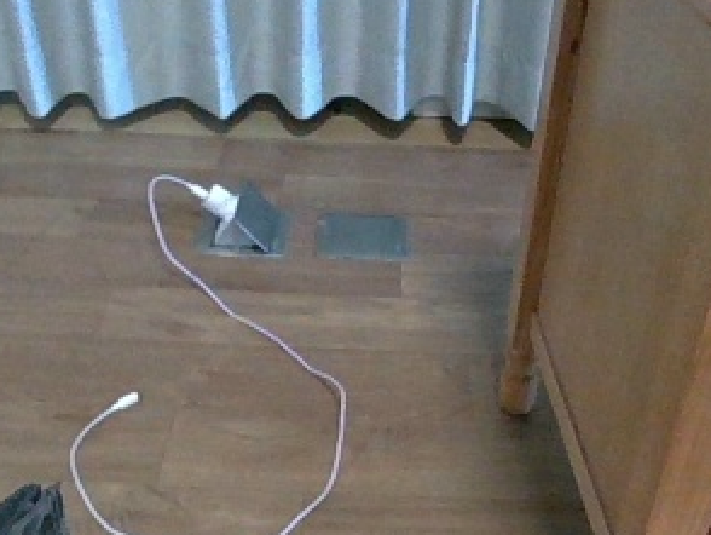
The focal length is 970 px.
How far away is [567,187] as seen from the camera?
77.3cm

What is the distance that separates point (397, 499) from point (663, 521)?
0.374 m

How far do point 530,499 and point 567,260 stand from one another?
0.234m

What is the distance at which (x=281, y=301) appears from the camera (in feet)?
3.791

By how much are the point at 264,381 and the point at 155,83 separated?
74.7 cm

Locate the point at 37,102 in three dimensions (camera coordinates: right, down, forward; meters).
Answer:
(-0.504, -0.259, 1.545)

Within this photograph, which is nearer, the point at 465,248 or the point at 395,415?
the point at 395,415

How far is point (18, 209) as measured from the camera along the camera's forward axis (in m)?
1.342

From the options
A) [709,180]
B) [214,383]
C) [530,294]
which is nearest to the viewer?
[709,180]

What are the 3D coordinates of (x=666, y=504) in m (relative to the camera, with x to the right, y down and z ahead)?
(0.169, 0.129, 0.516)

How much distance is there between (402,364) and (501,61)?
70.5 cm

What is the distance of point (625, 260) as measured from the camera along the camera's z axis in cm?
60.4

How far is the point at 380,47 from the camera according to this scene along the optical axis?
1546 millimetres

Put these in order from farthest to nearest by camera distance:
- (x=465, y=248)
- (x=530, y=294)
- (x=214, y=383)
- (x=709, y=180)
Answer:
1. (x=465, y=248)
2. (x=214, y=383)
3. (x=530, y=294)
4. (x=709, y=180)

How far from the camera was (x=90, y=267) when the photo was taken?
121.0 cm

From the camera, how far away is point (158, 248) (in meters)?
1.258

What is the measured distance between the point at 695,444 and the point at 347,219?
893 millimetres

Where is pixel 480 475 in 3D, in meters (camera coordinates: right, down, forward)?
(0.117, 0.195, 0.897)

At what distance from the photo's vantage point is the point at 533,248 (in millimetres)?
865

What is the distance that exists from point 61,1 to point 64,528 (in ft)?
4.954

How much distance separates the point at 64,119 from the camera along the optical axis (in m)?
1.606

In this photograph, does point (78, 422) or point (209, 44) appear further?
point (209, 44)

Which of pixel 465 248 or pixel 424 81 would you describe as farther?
pixel 424 81
